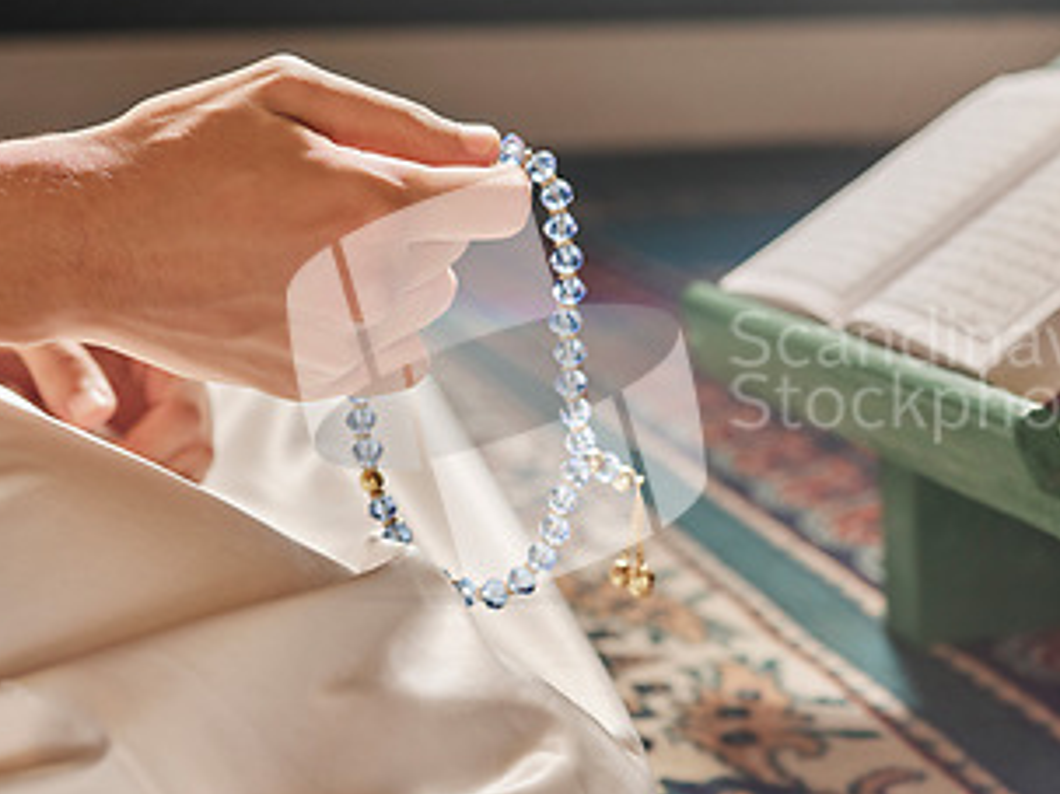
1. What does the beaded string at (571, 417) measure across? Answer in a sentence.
The true width of the beaded string at (571, 417) is 0.101 m.
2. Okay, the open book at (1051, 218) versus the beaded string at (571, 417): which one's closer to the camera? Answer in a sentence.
Out of the open book at (1051, 218) and the beaded string at (571, 417), closest to the camera is the beaded string.
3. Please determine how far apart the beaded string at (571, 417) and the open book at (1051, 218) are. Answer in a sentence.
The open book at (1051, 218) lies at a distance from the beaded string at (571, 417) of about 0.315 m.
